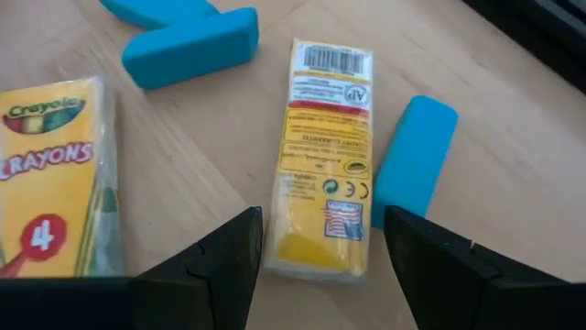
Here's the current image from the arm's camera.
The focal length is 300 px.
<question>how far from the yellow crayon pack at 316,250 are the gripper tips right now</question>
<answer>15 mm.</answer>
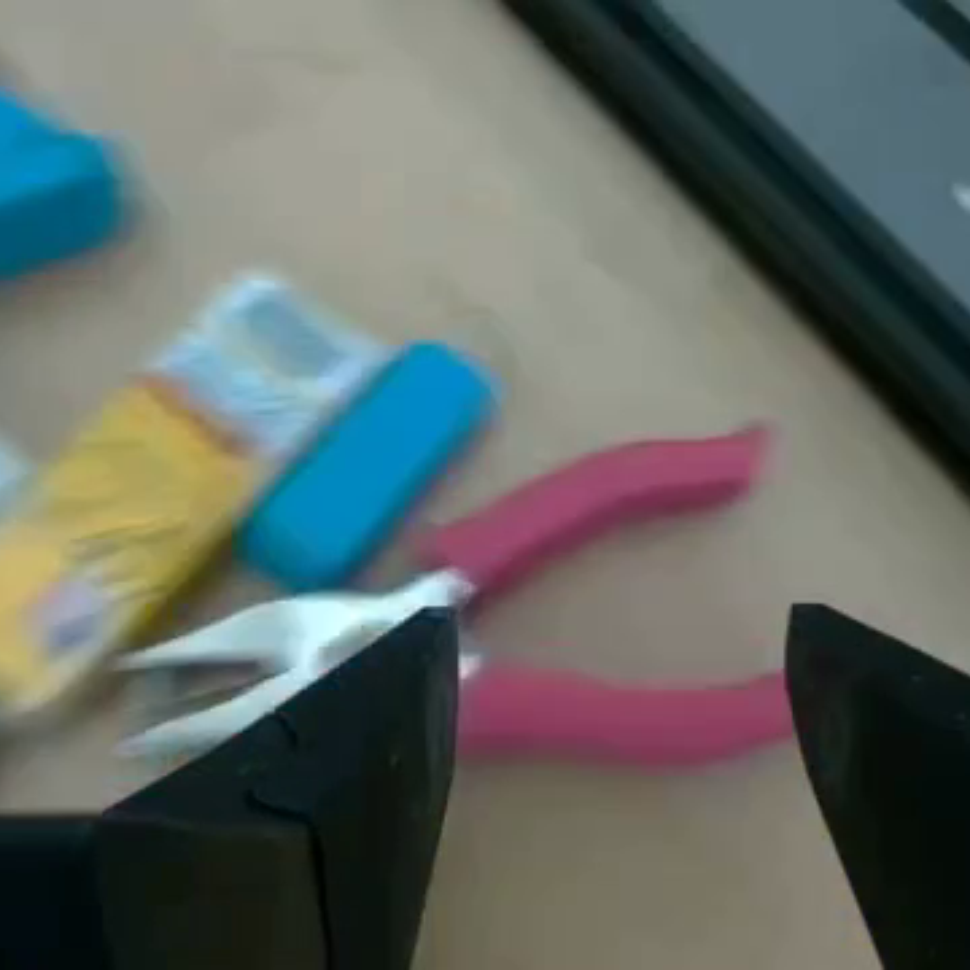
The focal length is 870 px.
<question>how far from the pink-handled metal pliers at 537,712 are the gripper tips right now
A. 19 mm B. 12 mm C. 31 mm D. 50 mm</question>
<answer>D</answer>
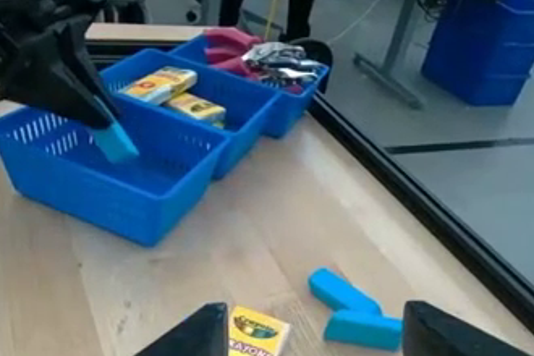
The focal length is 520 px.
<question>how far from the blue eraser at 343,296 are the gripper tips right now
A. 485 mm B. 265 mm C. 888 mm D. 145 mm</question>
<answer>B</answer>
